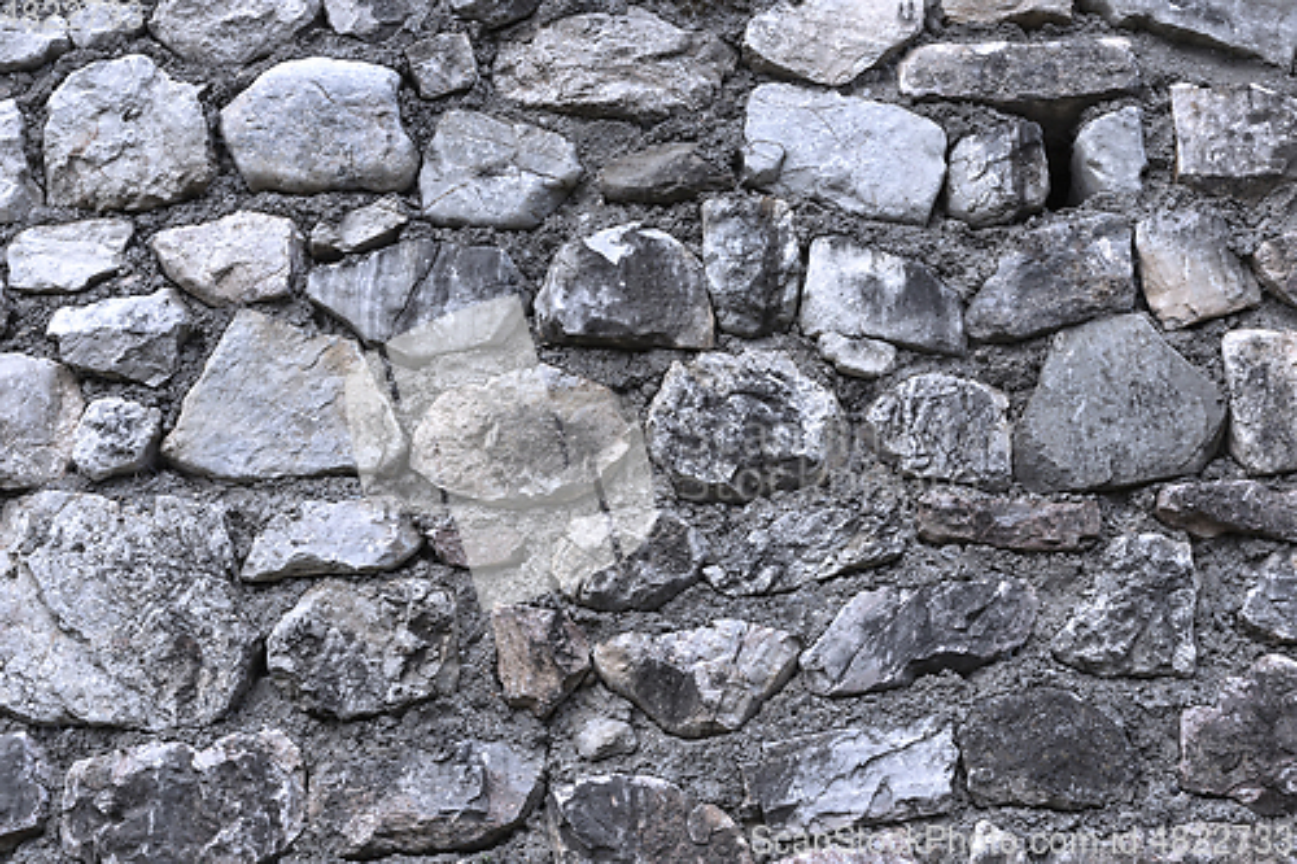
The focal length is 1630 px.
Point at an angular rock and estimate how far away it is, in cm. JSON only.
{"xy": [919, 634], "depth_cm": 234.4}
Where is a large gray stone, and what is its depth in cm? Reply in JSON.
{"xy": [1116, 411], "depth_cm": 238.3}
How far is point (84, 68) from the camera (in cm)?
250.6
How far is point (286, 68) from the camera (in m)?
2.46
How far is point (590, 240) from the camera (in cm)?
240.9
